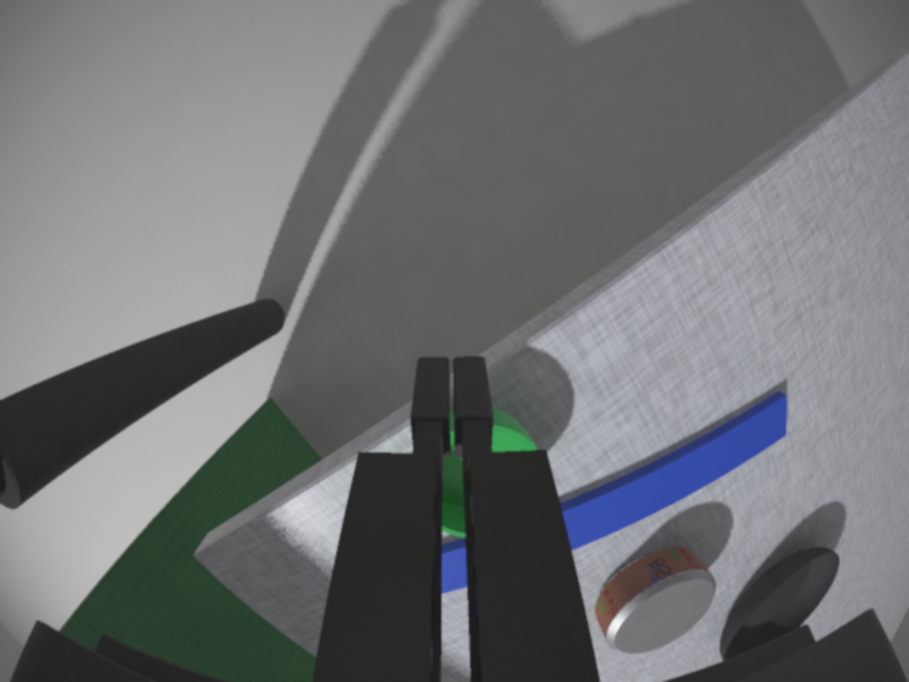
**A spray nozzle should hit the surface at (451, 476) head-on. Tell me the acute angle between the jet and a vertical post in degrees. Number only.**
0

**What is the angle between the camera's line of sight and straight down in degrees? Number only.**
13

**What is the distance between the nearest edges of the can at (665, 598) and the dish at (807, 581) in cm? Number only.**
7.2

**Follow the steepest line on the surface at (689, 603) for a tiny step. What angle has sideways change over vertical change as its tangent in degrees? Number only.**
90

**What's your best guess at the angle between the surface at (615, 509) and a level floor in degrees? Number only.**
0

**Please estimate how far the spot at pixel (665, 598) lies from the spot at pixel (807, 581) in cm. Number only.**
26.5

